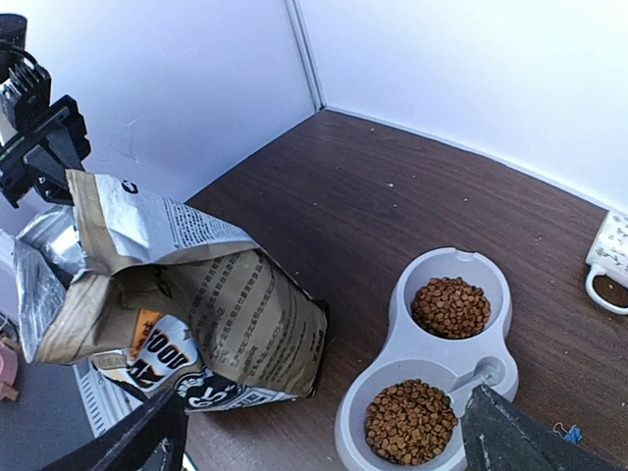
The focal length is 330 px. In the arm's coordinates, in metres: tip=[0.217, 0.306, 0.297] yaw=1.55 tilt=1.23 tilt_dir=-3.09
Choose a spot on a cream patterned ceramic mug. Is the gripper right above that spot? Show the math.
Cream patterned ceramic mug: at (606, 257)
Spot straight below the gripper: below the image
Offset right in the image: about 0.334 m
Offset up in the image: about 0.180 m
Image right, in the arm's axes = (cos(yaw), sin(yaw)) = (cos(1.55), sin(1.55)) = (0.021, 1.000)
Image up, in the arm's axes = (-sin(yaw), cos(yaw)) = (-1.000, 0.021)
Move = offset right * image right + offset up * image up = 0.334 * (0.021, 1.000) + 0.180 * (-1.000, 0.021) = (-0.173, 0.338) m
New position = tip + move = (0.217, 0.306) + (-0.173, 0.338) = (0.044, 0.644) m
Distance to move = sqrt((-0.173)^2 + 0.338^2) = 0.380 m
Lined up (within 0.02 m)? 0.380 >= 0.02, so no
